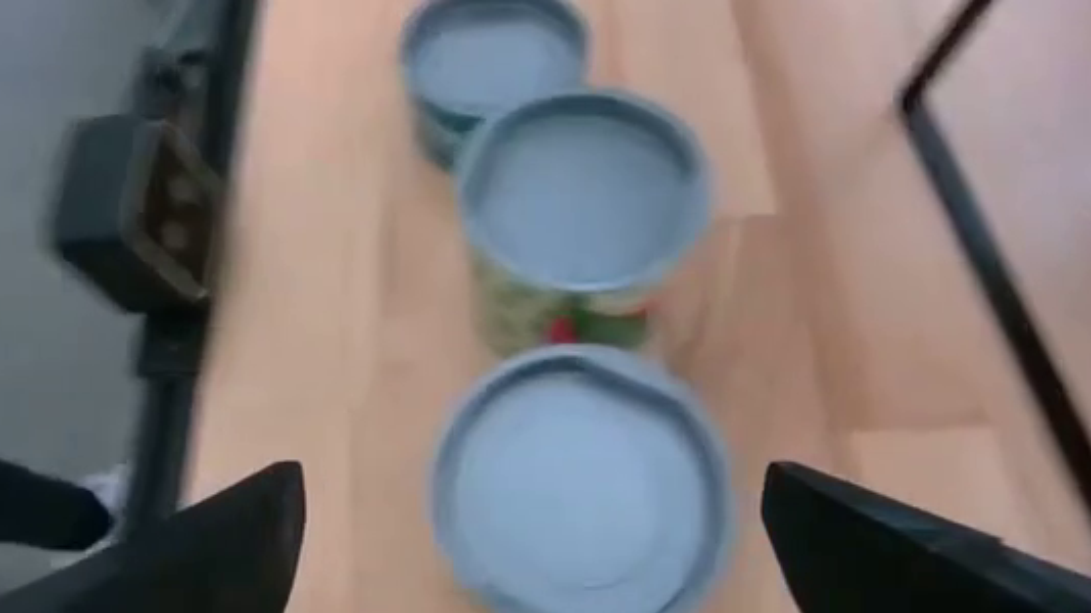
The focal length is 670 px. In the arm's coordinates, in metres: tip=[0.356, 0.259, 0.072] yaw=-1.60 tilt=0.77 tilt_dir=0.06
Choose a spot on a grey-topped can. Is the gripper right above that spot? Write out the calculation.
Grey-topped can: pixel (583, 511)
Going straight down, the gripper lands at: (544, 524)
Error right in the image ≈ 0.009 m
Error up in the image ≈ 0.002 m
Image right, in the arm's axes = (cos(yaw), sin(yaw)) = (cos(-1.60), sin(-1.60)) = (-0.029, -1.000)
Image up, in the arm's axes = (-sin(yaw), cos(yaw)) = (1.000, -0.029)
Move = error right * image right + error up * image up = 0.009 * (-0.029, -1.000) + 0.002 * (1.000, -0.029) = (0.002, -0.009) m
Target = tip + move = (0.356, 0.259) + (0.002, -0.009) = (0.358, 0.250) m
Length of the move = sqrt(0.002^2 + (-0.009)^2) = 0.009 m
Lined up (within 0.02 m)? 0.009 < 0.02, so yes
